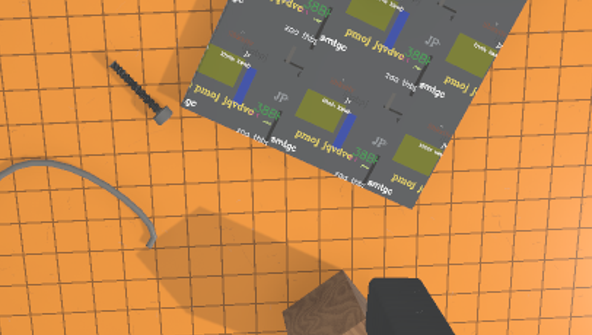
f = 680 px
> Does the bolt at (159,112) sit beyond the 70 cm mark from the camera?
No.
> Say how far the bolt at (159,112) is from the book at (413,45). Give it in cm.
14.9 cm.
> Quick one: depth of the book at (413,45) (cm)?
39.4 cm.
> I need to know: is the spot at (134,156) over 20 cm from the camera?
Yes.
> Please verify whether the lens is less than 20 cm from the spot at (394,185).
No.
